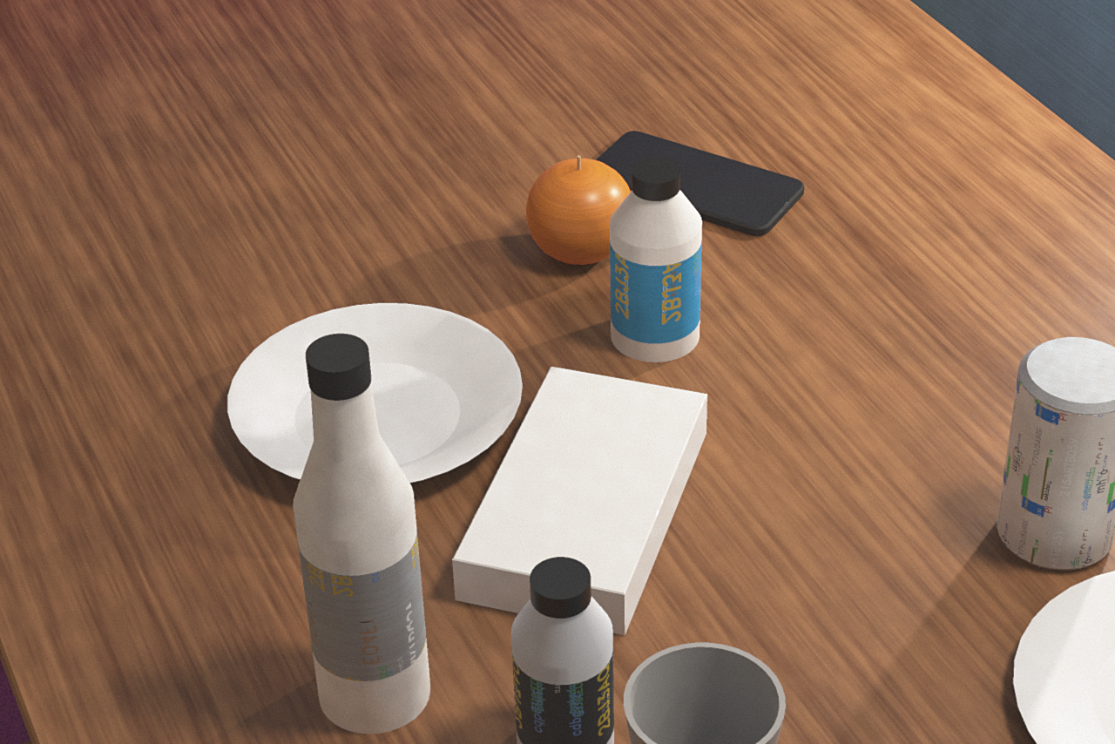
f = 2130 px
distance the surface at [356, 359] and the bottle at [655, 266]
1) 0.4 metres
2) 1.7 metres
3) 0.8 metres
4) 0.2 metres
1)
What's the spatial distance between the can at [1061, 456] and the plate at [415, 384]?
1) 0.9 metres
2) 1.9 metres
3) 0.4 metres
3)
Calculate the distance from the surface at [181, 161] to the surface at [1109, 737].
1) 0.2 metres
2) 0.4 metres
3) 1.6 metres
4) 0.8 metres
4)
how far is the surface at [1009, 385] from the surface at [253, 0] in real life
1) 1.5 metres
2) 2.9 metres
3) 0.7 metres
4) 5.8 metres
3)
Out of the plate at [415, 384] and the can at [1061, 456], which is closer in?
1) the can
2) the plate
1)
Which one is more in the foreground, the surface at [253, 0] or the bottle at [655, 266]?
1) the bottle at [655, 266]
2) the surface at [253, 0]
1)
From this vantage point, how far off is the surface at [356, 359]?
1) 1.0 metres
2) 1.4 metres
1)
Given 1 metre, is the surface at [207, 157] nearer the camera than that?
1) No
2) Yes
1)
